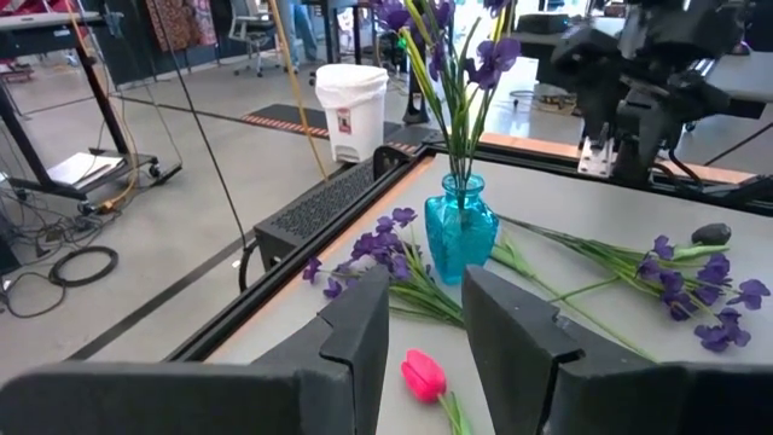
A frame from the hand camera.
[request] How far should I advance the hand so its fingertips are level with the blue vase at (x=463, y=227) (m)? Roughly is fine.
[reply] 0.30 m
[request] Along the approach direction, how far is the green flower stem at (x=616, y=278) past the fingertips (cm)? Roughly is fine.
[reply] 32 cm
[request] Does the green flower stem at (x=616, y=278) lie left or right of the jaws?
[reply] right
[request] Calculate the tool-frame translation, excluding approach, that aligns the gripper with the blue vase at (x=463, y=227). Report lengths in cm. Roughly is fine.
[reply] right by 7 cm, down by 9 cm
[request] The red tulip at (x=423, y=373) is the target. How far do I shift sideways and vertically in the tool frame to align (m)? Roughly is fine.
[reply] right by 0.02 m, down by 0.18 m
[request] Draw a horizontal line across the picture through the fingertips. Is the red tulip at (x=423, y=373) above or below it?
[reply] below
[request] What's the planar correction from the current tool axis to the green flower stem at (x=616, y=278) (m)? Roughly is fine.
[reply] right by 0.26 m, down by 0.17 m
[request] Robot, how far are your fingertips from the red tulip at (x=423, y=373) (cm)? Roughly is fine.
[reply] 25 cm
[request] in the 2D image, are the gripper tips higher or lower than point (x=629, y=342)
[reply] higher
